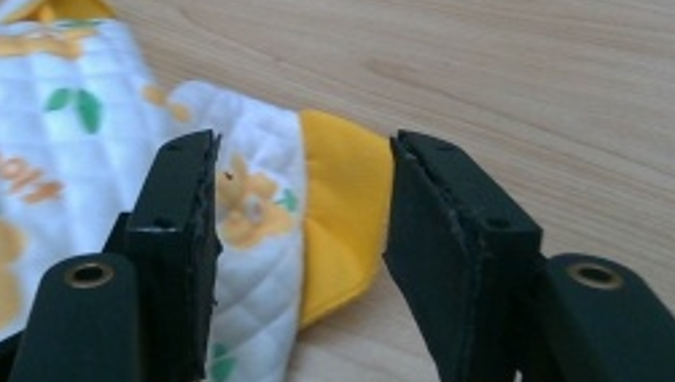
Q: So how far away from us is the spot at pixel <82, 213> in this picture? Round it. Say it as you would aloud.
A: Twelve centimetres.
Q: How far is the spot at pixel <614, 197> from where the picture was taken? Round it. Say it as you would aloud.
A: Nineteen centimetres.
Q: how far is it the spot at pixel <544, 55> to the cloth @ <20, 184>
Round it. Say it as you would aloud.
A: Nineteen centimetres.
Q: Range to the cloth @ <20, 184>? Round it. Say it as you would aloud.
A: Twelve centimetres.
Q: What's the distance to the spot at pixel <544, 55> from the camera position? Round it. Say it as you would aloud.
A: Twenty-three centimetres.
